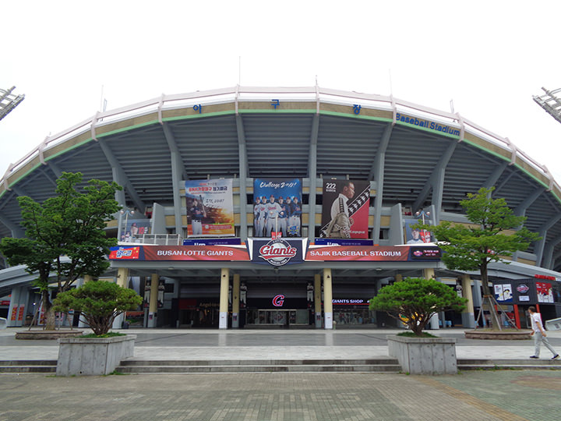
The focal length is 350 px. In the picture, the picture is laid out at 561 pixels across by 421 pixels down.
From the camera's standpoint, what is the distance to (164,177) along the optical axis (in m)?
40.2

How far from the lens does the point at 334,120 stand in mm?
34688

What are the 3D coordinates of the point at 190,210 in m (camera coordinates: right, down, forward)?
(-9.87, 0.04, 38.00)

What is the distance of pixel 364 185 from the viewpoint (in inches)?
1486

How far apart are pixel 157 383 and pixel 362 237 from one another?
3113cm

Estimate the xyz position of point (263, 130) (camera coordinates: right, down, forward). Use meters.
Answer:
(-1.74, -8.30, 36.00)

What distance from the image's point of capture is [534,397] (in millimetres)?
7391

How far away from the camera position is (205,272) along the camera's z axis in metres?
35.6

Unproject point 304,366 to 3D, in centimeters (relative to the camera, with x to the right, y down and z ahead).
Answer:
(74, 481, 1073)

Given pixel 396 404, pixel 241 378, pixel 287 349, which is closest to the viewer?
pixel 396 404

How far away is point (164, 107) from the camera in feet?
111

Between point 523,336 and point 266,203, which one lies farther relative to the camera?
point 266,203

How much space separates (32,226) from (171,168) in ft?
59.4

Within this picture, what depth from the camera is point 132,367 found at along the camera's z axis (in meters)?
10.5

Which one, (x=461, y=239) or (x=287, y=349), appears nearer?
(x=287, y=349)

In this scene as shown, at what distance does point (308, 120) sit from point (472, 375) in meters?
28.6

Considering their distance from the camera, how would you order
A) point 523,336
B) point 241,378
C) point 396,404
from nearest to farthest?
point 396,404, point 241,378, point 523,336

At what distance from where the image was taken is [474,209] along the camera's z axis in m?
23.1

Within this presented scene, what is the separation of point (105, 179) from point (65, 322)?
1668 cm

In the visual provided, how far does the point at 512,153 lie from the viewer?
36844 mm

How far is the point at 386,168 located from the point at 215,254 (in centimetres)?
2190

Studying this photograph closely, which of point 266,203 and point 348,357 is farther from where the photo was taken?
point 266,203

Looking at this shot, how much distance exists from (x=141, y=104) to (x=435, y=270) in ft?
107
